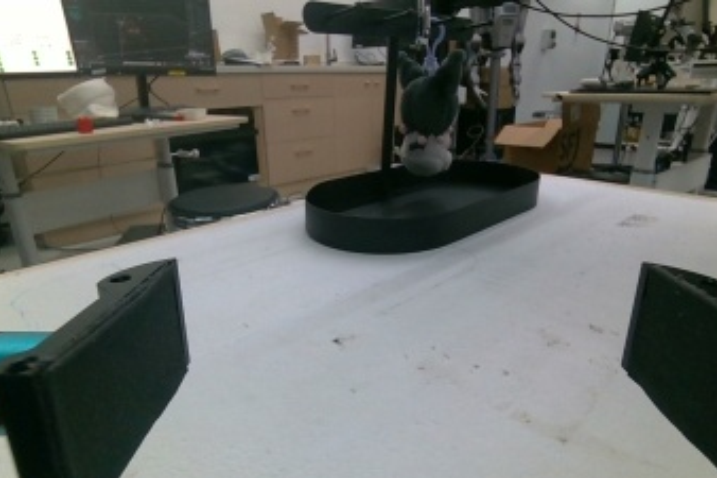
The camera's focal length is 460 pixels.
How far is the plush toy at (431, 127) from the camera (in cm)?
47.4
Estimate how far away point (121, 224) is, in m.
2.460
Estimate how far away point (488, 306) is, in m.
0.286
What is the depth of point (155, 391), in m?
0.077
